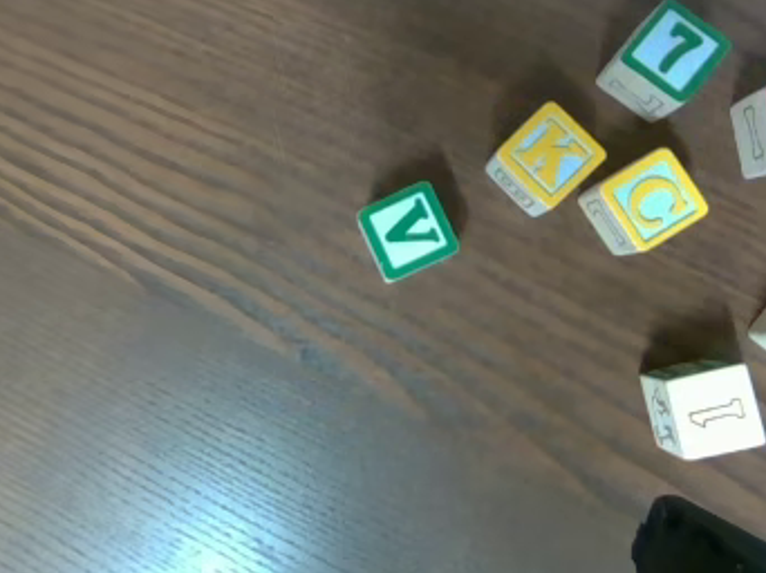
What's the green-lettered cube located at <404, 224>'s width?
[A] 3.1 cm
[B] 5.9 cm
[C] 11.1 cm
A
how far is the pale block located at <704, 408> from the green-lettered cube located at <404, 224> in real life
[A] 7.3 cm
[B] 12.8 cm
B
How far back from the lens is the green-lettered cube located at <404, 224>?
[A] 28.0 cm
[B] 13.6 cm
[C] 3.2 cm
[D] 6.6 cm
A
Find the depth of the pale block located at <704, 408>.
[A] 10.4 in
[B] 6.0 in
A
